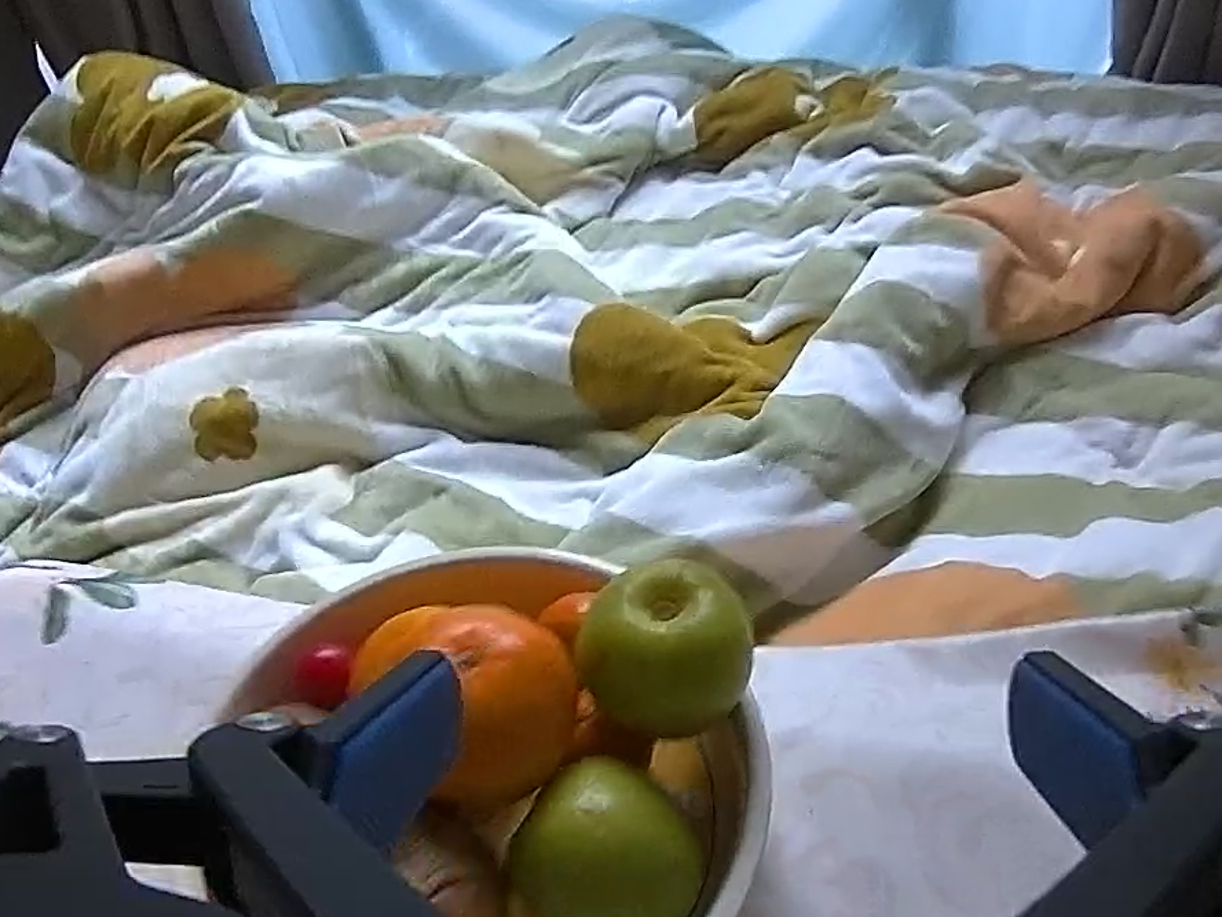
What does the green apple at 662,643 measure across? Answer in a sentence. To fit around the green apple at 662,643, the fingers should spread 4.9 centimeters.
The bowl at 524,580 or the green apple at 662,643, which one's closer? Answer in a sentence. Between the green apple at 662,643 and the bowl at 524,580, the one more in the foreground is the green apple.
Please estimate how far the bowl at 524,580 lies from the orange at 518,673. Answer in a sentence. distance from the bowl at 524,580 to the orange at 518,673 is roughly 9.8 centimeters
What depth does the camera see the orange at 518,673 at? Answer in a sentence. The estimated depth of the orange at 518,673 from the camera is 26.0 centimeters.
